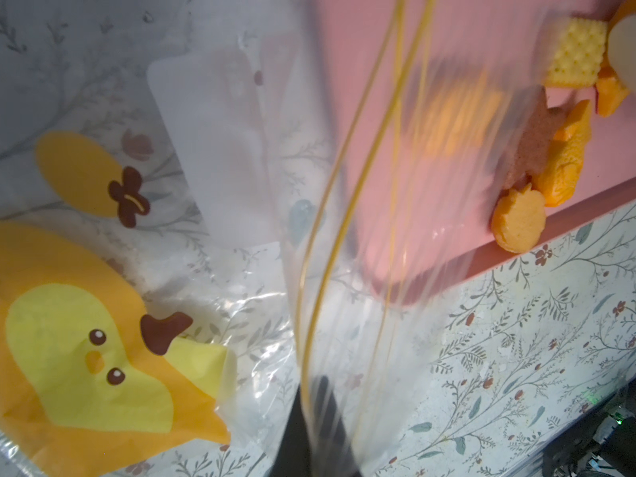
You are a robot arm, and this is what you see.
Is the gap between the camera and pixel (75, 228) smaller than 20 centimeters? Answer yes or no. yes
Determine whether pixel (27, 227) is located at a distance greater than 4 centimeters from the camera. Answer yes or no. yes
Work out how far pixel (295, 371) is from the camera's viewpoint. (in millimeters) 167 millimeters
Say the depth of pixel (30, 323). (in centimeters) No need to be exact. 11 centimeters
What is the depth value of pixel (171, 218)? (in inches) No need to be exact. 5 inches
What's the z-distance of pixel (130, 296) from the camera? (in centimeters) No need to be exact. 12 centimeters
